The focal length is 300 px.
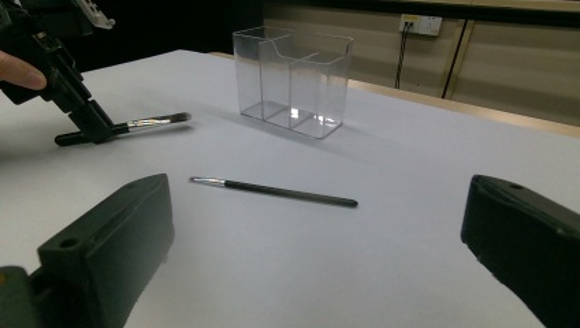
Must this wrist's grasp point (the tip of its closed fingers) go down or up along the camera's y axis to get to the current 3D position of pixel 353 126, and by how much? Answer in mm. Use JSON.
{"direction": "up", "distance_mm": 52}

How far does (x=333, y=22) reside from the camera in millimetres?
1510

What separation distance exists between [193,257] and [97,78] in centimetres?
46.3

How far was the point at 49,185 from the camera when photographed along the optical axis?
264mm

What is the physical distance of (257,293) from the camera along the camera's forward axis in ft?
0.586

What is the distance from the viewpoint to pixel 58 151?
313mm

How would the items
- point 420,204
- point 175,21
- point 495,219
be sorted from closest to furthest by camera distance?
point 495,219, point 420,204, point 175,21

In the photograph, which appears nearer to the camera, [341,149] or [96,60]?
[341,149]

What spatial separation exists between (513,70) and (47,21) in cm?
151.3

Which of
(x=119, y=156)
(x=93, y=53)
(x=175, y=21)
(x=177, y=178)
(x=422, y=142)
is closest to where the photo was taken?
(x=177, y=178)

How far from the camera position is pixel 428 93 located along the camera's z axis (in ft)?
4.741

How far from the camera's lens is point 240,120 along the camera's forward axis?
374 mm

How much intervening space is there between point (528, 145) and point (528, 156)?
28 millimetres

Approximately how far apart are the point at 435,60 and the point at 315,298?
4.800 feet

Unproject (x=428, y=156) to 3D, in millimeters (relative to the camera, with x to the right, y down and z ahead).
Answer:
(144, -7, 306)

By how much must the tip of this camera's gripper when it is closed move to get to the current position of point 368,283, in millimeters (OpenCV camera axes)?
(40, 68, 71)

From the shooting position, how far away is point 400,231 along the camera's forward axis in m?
0.220

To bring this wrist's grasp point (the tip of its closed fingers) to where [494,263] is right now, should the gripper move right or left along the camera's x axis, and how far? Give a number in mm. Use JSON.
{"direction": "right", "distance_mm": 45}

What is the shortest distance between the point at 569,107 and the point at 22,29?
1.626 m

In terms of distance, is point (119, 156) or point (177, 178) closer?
point (177, 178)

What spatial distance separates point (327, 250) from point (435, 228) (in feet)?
0.281

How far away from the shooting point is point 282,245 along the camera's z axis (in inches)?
8.26

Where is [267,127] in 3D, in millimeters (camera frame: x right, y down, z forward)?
(-27, -43, 360)

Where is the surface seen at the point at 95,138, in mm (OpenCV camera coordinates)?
(-208, -26, 316)

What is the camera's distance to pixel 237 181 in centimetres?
27.2

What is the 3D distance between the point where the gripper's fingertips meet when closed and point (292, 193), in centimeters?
14.2

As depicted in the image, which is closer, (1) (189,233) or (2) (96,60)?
(1) (189,233)
